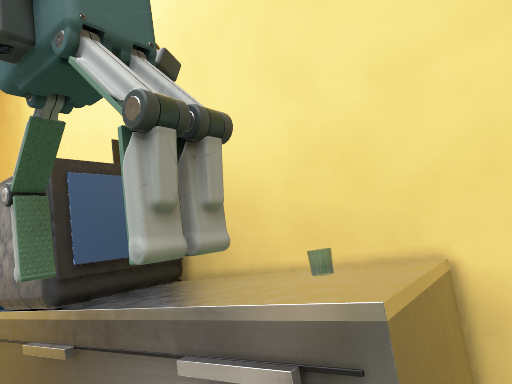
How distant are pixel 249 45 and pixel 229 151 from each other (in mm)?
413

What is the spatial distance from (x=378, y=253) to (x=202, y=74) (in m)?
1.016

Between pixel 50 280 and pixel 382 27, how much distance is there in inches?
50.81

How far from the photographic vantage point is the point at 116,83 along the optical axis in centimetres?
19.1

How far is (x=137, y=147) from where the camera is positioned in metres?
0.174

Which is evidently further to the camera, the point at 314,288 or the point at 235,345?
the point at 314,288

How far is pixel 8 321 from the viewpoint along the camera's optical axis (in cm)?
134.5

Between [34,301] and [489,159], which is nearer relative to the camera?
[489,159]

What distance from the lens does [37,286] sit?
1.171 m

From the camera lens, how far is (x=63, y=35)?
0.211 metres

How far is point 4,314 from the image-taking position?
136.9 centimetres

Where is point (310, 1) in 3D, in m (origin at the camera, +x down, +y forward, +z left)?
(-0.653, 1.259, -0.187)

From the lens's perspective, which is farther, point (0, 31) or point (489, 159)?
point (489, 159)

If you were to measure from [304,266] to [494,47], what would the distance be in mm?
824

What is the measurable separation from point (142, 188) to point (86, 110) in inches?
86.55

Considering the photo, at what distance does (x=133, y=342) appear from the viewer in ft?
2.955

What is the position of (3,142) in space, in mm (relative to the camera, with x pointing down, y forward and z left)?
(-381, 2824, 1942)

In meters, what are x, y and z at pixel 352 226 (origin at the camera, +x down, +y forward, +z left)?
(0.108, 1.149, -0.302)

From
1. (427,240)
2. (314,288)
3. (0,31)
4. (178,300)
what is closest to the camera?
(0,31)

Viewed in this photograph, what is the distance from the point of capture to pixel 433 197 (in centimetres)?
101.3

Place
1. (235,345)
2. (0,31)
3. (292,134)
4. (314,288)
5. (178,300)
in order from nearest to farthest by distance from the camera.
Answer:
(0,31)
(235,345)
(314,288)
(178,300)
(292,134)

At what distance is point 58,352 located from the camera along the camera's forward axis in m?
1.049

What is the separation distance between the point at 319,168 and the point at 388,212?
26.6cm
